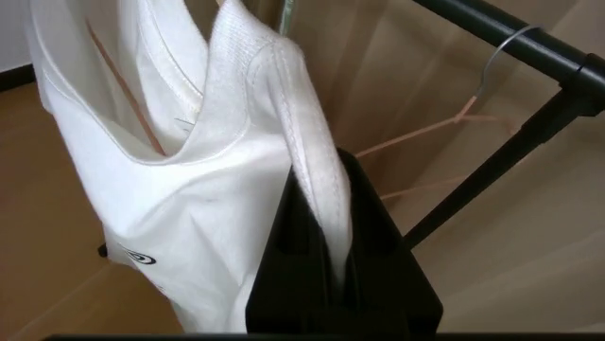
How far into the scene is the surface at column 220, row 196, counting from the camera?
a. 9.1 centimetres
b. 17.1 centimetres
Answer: b. 17.1 centimetres
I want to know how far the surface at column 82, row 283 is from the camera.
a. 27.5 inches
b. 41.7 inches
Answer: b. 41.7 inches
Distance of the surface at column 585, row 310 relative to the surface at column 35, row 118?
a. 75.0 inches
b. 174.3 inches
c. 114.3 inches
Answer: a. 75.0 inches
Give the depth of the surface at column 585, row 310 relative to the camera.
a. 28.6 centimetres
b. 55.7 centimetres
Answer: b. 55.7 centimetres
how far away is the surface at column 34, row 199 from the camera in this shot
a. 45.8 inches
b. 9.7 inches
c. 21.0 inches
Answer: a. 45.8 inches
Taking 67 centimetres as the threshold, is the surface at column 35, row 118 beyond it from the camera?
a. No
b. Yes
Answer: b. Yes
